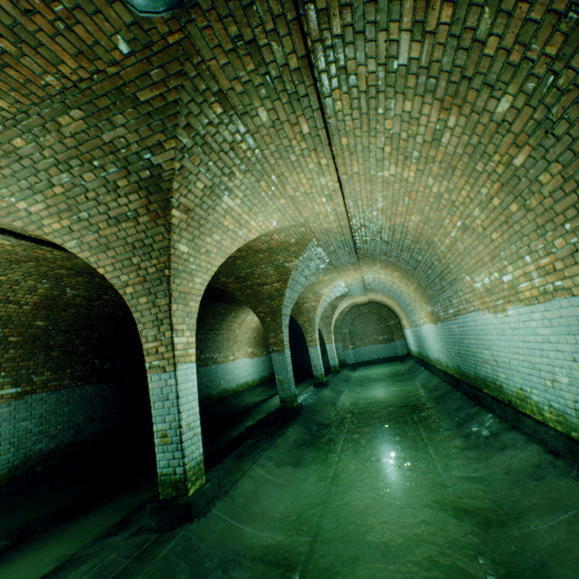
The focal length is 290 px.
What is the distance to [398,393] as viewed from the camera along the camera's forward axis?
11117 millimetres

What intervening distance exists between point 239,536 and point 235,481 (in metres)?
1.04

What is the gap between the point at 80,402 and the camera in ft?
24.8

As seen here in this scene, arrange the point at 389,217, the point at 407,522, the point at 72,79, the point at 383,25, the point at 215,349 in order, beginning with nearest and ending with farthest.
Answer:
the point at 383,25
the point at 72,79
the point at 407,522
the point at 389,217
the point at 215,349

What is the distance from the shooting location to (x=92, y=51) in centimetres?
232

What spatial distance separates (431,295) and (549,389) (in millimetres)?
4974

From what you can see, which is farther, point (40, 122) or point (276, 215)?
point (276, 215)

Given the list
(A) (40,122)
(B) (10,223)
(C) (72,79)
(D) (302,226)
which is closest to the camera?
(C) (72,79)

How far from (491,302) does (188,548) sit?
522 cm

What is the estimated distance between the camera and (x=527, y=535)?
9.06 feet

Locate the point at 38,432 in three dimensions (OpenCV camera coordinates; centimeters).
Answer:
(-569, 325, 656)

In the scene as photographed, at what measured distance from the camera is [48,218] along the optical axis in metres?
3.74

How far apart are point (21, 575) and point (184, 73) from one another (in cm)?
648

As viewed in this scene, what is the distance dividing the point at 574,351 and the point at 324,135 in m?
3.60

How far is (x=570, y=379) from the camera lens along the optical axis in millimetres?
3139

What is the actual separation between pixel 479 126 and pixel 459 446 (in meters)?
4.95

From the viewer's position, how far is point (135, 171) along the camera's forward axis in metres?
3.29

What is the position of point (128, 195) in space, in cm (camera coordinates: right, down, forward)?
(-195, -113, 350)

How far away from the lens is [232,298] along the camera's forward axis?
11789 mm

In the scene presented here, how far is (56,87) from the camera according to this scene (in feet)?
8.36

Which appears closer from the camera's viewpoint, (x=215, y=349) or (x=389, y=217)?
(x=389, y=217)

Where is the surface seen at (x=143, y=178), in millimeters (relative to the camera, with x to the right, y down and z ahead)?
(-1691, -1283, 3352)

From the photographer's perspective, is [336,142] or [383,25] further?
[336,142]
